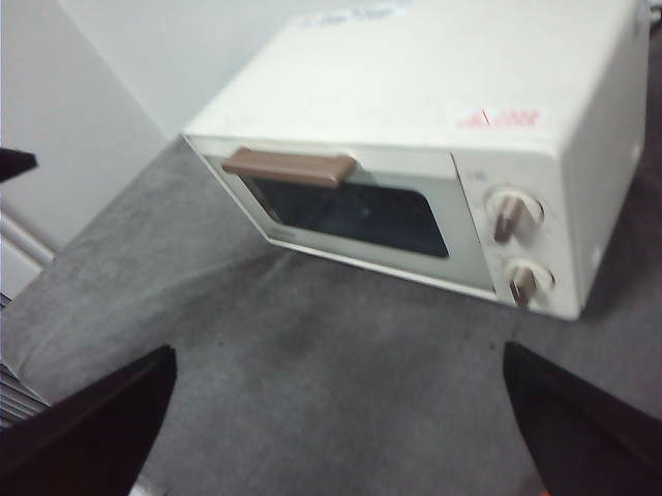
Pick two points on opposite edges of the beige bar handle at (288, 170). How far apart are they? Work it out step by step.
Real span ≈ 2.3 cm
Endpoints: (288, 181), (290, 154)
Span in pixels = √((290 − 288)² + (181 − 154)²) = 27 px
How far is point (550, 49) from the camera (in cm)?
30.5
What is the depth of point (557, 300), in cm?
35.6
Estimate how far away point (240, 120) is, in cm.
43.0
